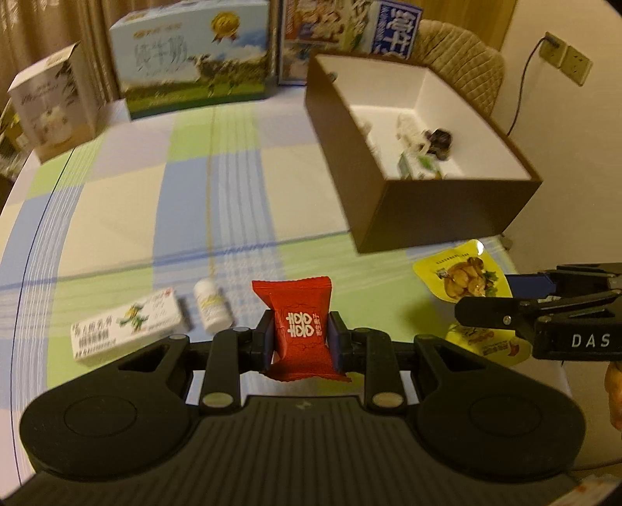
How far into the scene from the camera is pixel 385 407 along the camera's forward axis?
0.058 meters

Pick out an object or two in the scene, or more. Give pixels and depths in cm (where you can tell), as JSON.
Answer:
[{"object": "small white carton", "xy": [51, 104]}, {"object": "white medicine box", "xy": [128, 327], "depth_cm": 22.7}, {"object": "red candy packet", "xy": [301, 331], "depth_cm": 13.6}, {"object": "small white bottle", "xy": [212, 307], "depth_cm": 25.1}]

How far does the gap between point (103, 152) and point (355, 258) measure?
0.448m

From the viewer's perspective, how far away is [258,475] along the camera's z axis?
0.039m

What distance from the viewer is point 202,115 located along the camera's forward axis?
1.538 ft

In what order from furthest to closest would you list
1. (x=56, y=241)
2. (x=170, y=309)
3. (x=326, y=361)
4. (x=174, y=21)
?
(x=174, y=21)
(x=56, y=241)
(x=170, y=309)
(x=326, y=361)

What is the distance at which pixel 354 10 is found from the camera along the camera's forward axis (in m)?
0.410

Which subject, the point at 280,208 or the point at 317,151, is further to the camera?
the point at 317,151

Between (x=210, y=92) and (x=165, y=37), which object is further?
(x=210, y=92)

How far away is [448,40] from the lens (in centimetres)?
52.3

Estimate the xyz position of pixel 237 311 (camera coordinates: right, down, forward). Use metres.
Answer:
(-0.066, 0.063, 0.277)

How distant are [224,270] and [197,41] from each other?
387 millimetres

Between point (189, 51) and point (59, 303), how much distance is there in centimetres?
43.1

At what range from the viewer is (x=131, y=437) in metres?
0.042

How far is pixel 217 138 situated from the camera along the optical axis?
0.430m

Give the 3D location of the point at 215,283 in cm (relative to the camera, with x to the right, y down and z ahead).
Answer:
(-8.6, 3.5, 27.1)

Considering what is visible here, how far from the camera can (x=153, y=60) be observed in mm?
372

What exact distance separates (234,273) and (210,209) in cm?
9.7
